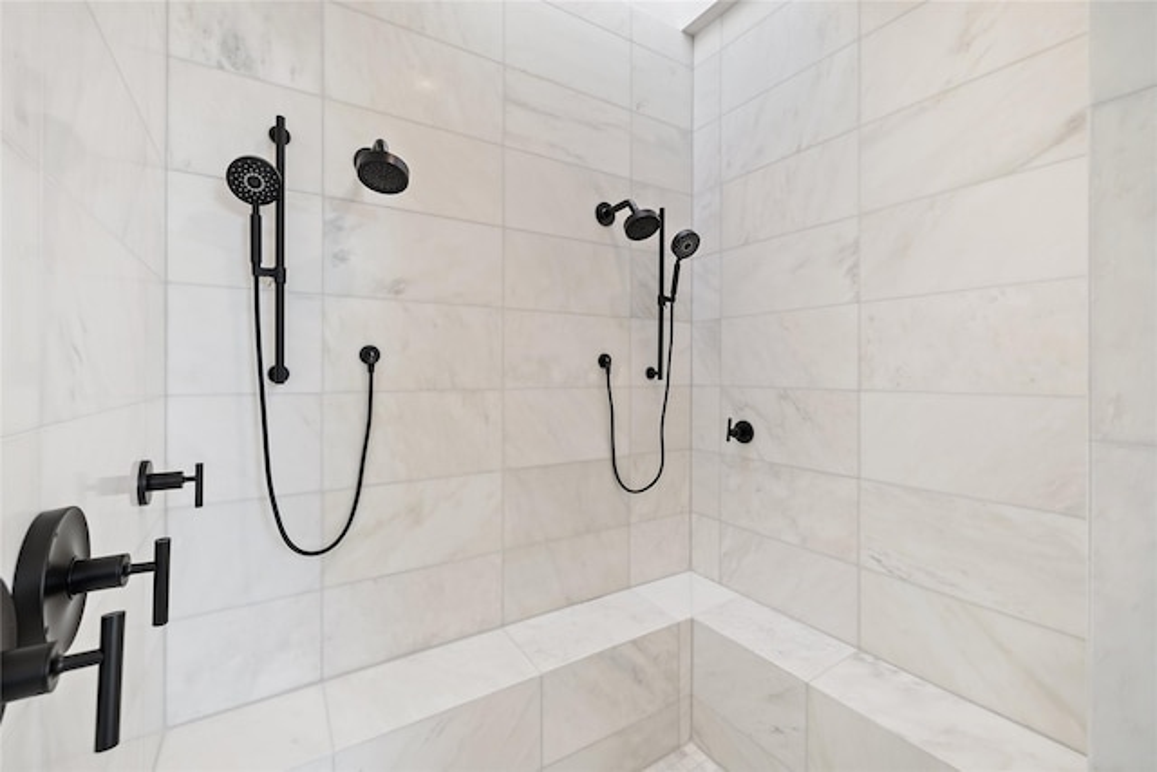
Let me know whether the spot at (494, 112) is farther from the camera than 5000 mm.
no
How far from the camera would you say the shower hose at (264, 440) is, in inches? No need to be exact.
70 in
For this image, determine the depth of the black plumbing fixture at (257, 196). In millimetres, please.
1668 mm
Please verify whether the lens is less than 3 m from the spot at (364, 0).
yes
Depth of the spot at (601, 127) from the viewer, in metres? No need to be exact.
2.47 m
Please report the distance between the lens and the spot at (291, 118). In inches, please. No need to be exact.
73 in
